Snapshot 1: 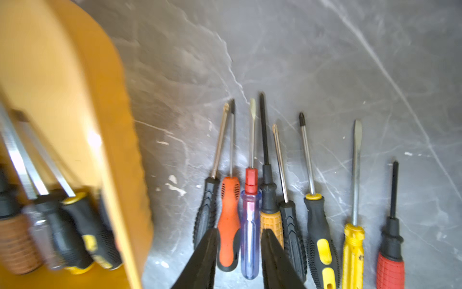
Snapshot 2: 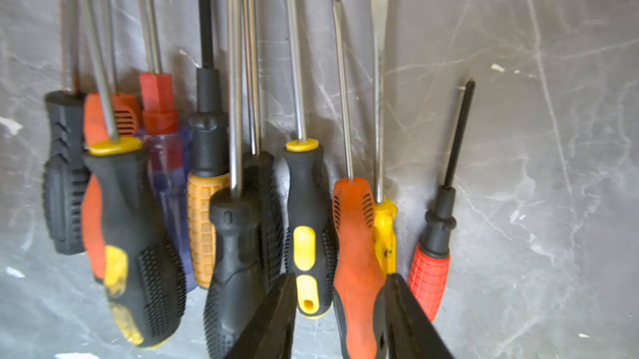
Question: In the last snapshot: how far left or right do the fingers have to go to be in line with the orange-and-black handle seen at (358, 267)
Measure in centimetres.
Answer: right 1

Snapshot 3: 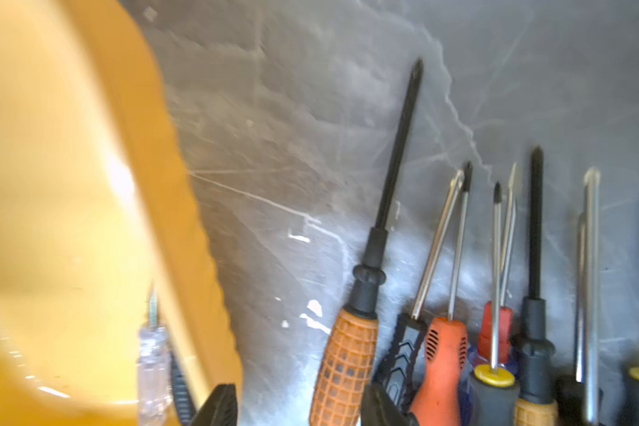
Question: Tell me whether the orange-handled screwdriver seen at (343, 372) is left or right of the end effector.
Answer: right

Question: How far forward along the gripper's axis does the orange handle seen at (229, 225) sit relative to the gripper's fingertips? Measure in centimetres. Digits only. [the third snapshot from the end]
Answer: 4

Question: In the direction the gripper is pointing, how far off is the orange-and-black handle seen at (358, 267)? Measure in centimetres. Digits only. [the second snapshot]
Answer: 2

